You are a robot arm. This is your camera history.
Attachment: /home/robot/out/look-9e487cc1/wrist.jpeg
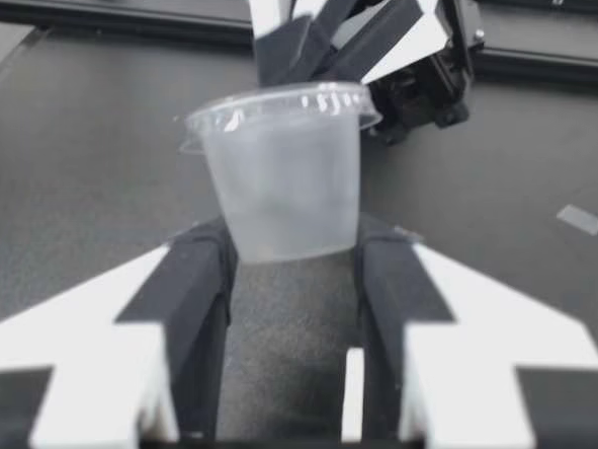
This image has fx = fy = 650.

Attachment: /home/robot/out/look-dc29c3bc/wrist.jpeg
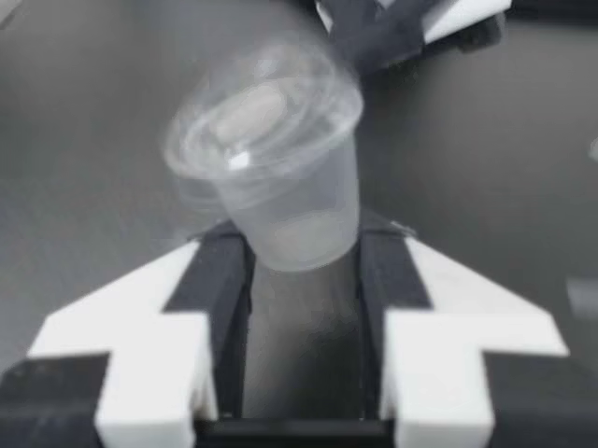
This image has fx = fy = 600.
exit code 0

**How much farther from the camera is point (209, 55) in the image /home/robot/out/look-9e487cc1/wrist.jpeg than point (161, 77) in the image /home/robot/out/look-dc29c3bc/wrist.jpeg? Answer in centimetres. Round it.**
17

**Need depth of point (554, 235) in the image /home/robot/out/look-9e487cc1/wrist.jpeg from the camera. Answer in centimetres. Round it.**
43

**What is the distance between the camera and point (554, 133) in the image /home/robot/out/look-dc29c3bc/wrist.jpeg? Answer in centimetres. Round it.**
40

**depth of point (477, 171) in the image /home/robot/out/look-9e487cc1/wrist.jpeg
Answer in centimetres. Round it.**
48

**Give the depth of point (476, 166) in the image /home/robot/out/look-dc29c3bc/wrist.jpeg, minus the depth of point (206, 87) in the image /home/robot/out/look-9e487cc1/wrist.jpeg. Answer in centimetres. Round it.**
-18

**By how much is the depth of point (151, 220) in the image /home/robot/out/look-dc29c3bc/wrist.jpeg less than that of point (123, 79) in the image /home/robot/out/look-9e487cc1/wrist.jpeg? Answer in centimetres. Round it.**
22

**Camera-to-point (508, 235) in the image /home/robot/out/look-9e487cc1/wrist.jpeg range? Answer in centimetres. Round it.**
43

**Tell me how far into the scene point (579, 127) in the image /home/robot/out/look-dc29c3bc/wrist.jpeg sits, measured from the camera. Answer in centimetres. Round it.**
40

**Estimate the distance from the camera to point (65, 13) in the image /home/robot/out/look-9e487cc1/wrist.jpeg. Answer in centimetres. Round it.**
63

